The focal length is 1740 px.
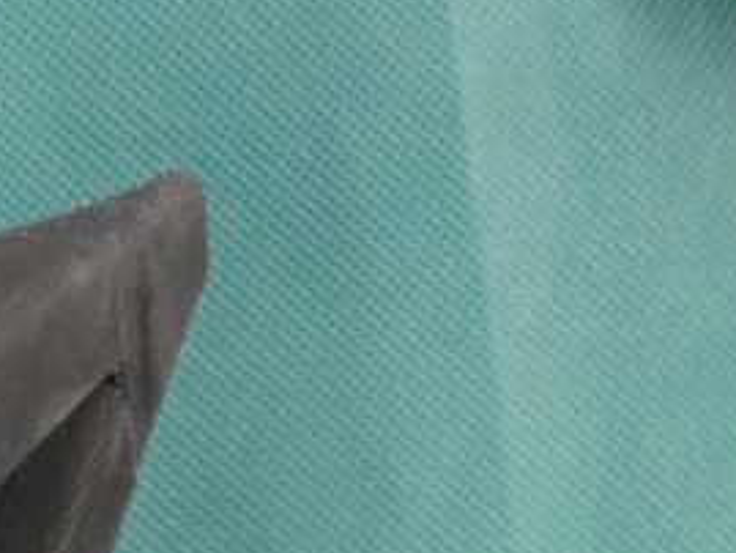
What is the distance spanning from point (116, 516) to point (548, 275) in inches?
3.33

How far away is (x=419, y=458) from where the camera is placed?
223 mm

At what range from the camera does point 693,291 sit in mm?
222

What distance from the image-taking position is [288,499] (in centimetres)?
22.3

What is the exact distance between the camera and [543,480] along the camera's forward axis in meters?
0.22

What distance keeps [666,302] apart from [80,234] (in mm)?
100

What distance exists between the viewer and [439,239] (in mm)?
222

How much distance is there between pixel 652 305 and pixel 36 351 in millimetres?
111

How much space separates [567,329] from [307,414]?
3.5 cm

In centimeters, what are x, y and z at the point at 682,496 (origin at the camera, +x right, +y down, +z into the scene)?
(4.0, 2.8, 22.3)

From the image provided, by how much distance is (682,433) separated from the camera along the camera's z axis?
0.730 feet

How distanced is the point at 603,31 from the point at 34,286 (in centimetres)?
11.3

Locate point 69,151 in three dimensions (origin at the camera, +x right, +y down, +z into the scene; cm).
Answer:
(-3.8, -1.6, 22.2)

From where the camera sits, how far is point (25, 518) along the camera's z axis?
0.14 m

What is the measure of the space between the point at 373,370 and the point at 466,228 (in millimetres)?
22

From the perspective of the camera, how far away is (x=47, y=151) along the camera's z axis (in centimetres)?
22.2

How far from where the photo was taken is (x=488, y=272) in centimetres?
22.2

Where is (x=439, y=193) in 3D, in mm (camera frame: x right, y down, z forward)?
(9, -11, 222)
